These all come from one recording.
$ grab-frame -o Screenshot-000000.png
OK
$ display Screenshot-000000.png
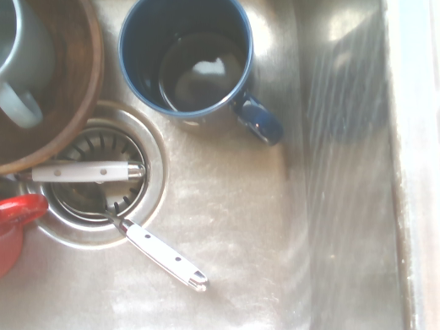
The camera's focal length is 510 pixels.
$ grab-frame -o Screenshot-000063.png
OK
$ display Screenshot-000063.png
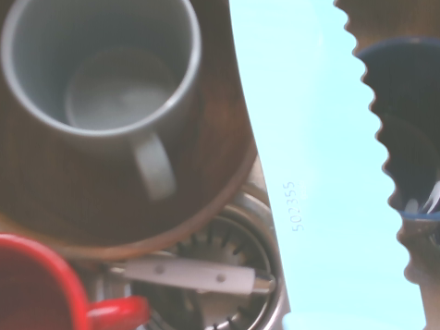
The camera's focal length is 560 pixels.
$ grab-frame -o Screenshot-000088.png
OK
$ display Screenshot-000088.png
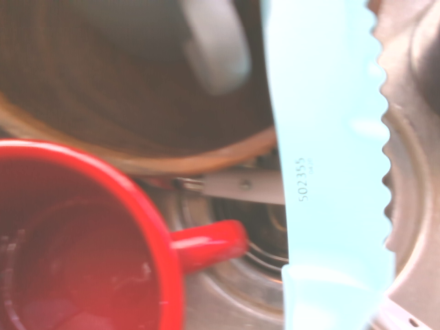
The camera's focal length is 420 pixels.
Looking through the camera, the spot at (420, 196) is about 22 cm away.
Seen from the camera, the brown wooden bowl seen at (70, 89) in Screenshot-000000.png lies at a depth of 43 cm.
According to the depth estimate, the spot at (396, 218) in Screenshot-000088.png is 22 cm from the camera.
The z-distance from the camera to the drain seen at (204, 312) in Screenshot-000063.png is 34 cm.
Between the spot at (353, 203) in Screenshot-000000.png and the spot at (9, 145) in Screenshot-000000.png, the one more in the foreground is the spot at (353, 203) in Screenshot-000000.png.
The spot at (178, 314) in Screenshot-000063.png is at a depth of 34 cm.
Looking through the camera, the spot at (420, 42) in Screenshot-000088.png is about 21 cm away.
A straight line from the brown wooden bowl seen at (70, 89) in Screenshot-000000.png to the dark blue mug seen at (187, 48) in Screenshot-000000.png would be 11 cm long.
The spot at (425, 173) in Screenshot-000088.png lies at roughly 22 cm from the camera.
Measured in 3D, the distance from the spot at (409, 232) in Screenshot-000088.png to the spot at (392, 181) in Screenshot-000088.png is 3 cm.
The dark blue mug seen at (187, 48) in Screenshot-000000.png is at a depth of 42 cm.
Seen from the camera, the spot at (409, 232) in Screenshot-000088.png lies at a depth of 22 cm.
